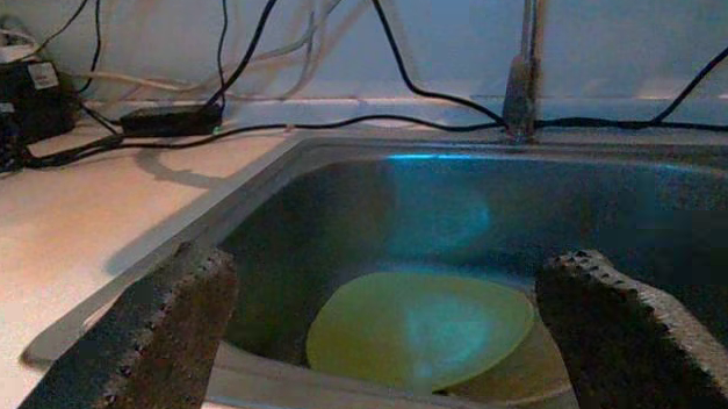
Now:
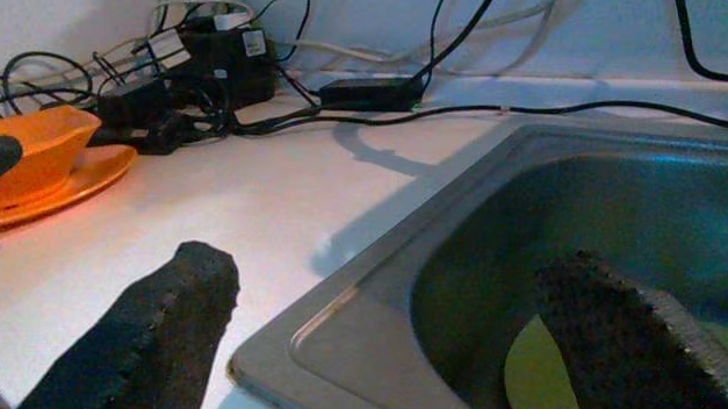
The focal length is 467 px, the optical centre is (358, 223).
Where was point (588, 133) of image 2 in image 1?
[353, 141]
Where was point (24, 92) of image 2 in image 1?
out of view
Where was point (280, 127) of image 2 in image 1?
[78, 157]
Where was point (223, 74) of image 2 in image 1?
[9, 108]
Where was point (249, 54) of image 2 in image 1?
[38, 86]
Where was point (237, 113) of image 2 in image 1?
[31, 146]
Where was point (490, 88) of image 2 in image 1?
[278, 110]
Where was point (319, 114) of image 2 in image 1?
[123, 142]
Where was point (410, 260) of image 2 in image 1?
hidden
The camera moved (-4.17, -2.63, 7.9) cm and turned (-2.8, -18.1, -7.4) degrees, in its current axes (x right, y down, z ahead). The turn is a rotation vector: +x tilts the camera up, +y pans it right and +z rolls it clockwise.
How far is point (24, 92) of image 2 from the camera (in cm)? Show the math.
In image 1: out of view, so can't triangulate
Depth by eye ≈ 64.9 cm
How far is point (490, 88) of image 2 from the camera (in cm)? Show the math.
In image 1: (278, 110)
Lens distortion: small
With the camera's turn undone = (278, 110) rotated by (2.8, 18.1, 7.4) degrees = (443, 85)
Parallax in x = 443 - 490 = -47 px
Pixels from centre = 443 - 358 = 85 px
Depth = (focal length * move right - pixels from centre * move ahead) / parallax = (467 * (-4.17) - 85 * 7.9) / (-47) = (-1947.39 - 671.5) / (-47) = -2618.89 / (-47) = 55.7 cm
